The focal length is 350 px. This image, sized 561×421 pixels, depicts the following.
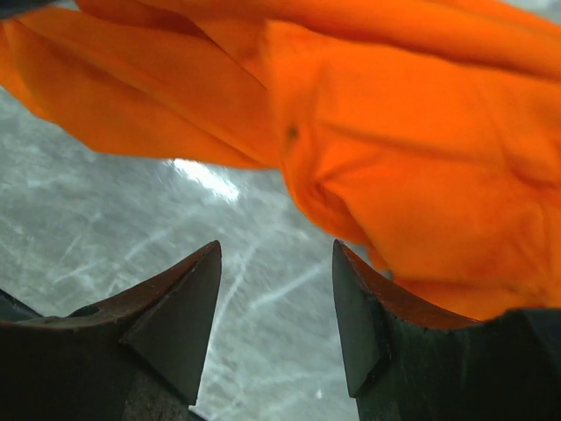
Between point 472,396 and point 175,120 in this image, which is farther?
point 175,120

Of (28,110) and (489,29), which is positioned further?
(28,110)

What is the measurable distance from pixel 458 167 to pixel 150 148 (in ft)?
0.587

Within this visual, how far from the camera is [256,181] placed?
22.7cm

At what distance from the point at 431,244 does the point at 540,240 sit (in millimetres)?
52

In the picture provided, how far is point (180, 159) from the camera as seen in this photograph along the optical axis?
0.212m

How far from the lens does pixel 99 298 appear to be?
0.850 ft

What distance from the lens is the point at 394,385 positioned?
6.4cm

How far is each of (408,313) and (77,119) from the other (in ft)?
0.700

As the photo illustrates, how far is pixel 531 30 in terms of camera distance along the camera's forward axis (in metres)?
0.171

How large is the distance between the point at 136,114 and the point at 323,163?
11.2 cm

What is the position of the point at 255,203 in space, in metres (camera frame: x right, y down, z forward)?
(-0.021, -0.004, 0.230)

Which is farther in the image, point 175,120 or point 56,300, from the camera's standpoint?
point 56,300

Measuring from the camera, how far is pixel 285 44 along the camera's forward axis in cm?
15.8

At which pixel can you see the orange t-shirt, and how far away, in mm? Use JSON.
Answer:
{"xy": [394, 158], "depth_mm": 191}

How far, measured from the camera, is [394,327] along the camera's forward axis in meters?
0.065

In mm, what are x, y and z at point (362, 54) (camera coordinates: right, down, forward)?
(37, -76, 169)

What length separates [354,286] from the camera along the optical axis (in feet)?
0.319
